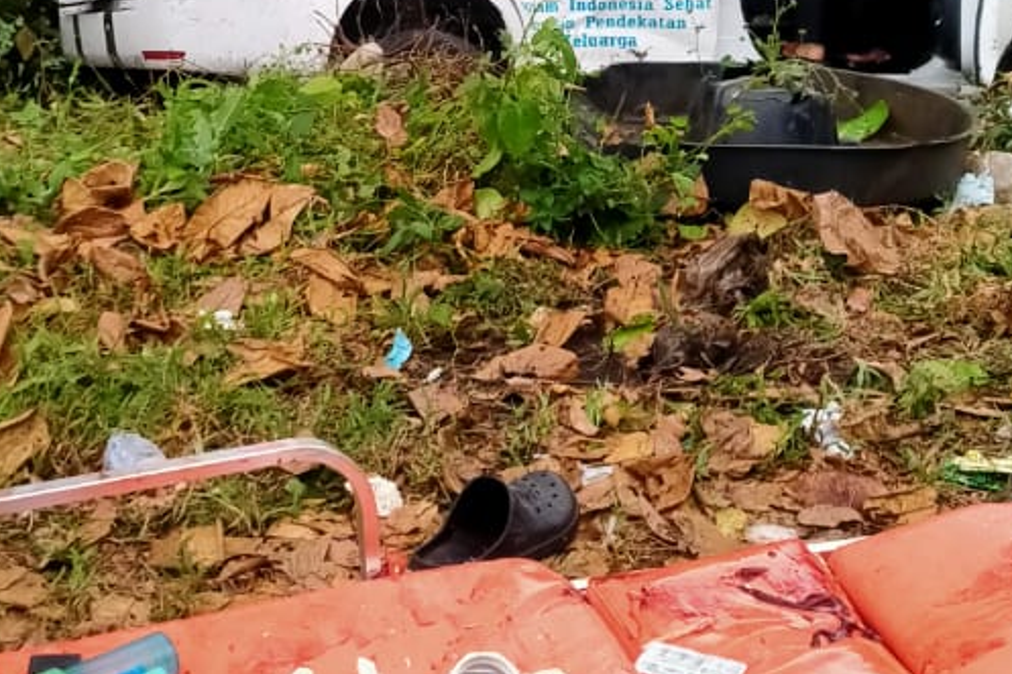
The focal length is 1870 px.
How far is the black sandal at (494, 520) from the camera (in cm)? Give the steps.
Endpoints: (414, 552), (572, 538)
Actual span ~ 30.6 cm
Span in the image = sqrt((572 - 414)**2 + (552 - 538)**2) = 159 px
Depth = focal length * actual span / span in the image = 1870 * 30.6 / 159 = 359.9 cm
